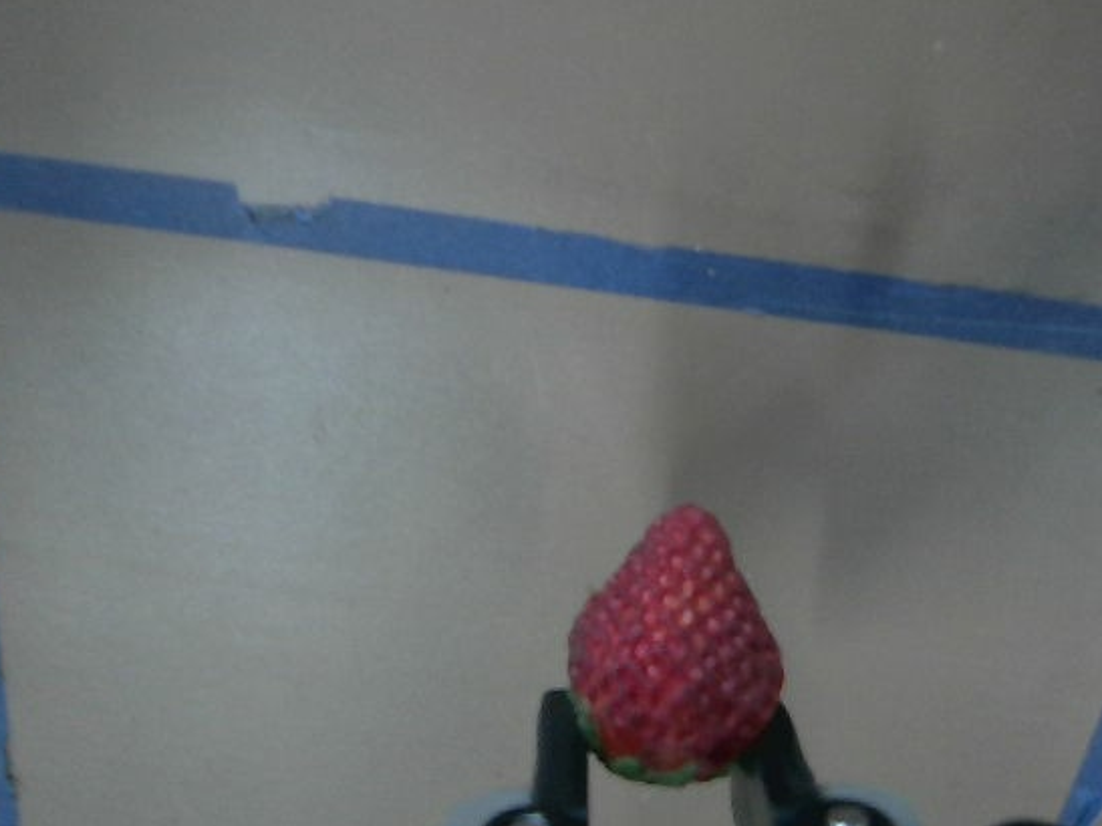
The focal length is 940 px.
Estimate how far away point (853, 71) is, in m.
0.153
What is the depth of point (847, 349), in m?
0.170
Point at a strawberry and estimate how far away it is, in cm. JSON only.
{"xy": [673, 651], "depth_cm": 13.0}
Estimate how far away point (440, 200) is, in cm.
16.1
